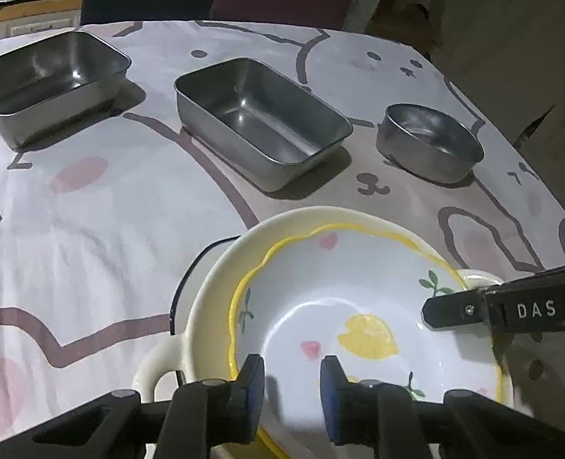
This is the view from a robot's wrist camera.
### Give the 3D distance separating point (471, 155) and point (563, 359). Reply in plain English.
It comes to 0.237m.

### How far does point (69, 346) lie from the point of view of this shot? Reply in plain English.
Somewhere near 0.216m.

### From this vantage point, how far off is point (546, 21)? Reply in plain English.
It's about 1.940m away.

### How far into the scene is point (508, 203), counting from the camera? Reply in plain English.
It's 0.445m away.

